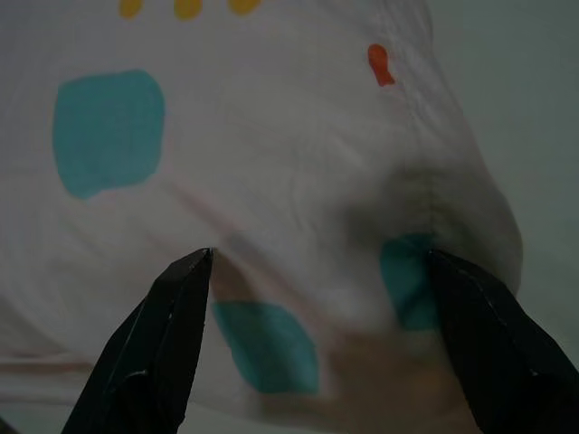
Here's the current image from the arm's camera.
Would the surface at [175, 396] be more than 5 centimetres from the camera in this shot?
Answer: Yes
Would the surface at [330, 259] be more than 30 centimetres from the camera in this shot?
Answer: No
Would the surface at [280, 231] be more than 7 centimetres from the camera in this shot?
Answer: Yes
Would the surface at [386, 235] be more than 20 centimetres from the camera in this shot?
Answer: No
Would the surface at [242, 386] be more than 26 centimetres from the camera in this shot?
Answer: No
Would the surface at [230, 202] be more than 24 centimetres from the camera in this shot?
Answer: No
